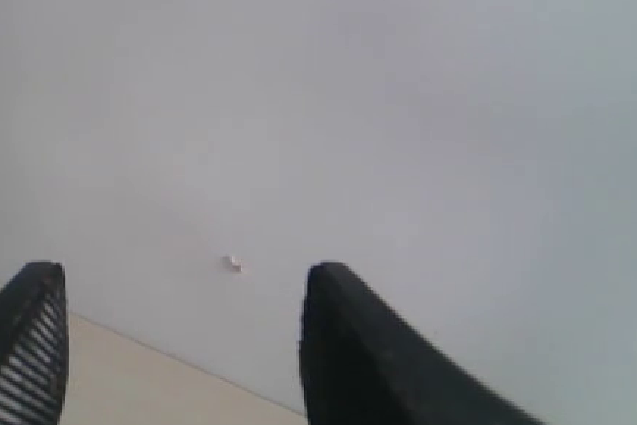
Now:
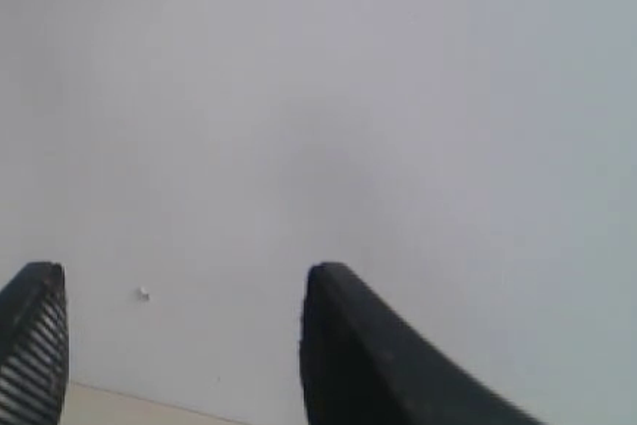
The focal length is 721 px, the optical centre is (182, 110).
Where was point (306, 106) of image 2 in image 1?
[493, 82]
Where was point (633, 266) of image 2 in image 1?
out of view
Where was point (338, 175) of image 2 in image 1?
[523, 178]
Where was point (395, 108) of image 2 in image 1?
[632, 101]
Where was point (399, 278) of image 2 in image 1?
[585, 319]
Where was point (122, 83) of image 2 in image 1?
[234, 18]
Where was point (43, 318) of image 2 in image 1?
on the gripper
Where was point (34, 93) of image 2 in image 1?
[116, 17]
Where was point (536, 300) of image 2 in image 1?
out of view
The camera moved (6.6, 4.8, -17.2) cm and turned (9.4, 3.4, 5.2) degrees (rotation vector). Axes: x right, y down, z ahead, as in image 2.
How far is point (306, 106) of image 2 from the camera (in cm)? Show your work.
Same point in image 1: (493, 82)
Lens distortion: small
Corrected for the turn = (493, 82) rotated by (-9.4, -3.4, -5.2) degrees = (446, 174)
Disparity in x = 446 - 306 = 140 px
Pixels from centre = 446 - 182 = 264 px
Depth = (focal length * move right - pixels from centre * move ahead) / disparity = (721 * 6.6 - 264 * (-17.2)) / 140 = (4758.6 - (-4540.8)) / 140 = 9299.4 / 140 = 66.4 cm
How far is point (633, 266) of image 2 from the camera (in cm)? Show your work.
Same point in image 1: out of view, so can't triangulate
Estimated depth: about 58.2 cm
